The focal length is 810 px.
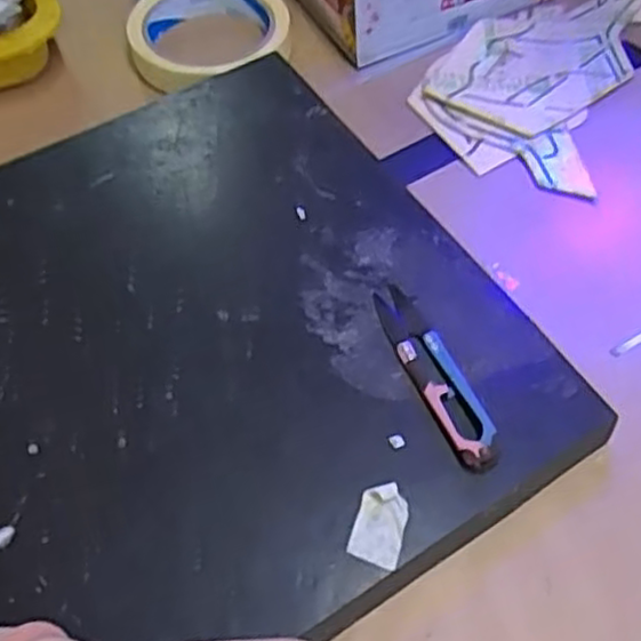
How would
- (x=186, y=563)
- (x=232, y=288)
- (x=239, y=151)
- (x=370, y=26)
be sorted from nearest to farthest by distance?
(x=186, y=563), (x=232, y=288), (x=239, y=151), (x=370, y=26)

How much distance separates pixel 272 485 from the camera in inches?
13.23

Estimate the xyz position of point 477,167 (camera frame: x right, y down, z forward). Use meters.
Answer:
(0.091, -0.089, 0.468)

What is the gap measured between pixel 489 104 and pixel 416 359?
20.0cm

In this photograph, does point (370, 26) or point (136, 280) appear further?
point (370, 26)

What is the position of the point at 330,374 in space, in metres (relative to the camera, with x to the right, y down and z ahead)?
(0.005, 0.024, 0.368)

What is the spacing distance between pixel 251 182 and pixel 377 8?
145mm

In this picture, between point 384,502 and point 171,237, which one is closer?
point 384,502

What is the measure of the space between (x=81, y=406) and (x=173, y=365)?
4.3cm

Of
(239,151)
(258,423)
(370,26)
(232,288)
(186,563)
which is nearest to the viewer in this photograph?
(186,563)

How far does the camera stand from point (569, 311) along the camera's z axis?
0.411 m

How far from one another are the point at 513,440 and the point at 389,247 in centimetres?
12.1

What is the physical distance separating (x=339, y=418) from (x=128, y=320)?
114mm

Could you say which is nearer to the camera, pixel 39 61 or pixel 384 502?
pixel 384 502

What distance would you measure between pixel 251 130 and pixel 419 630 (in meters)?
0.276

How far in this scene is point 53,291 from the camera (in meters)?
0.401

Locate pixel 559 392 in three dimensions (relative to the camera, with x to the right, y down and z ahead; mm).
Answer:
(107, 32, 356)

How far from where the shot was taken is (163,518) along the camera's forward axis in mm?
332

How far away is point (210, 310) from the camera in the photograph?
39.4 cm

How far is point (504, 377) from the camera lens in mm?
360

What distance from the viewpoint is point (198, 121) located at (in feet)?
1.509

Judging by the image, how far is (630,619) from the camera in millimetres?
321

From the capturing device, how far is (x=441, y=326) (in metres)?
0.376
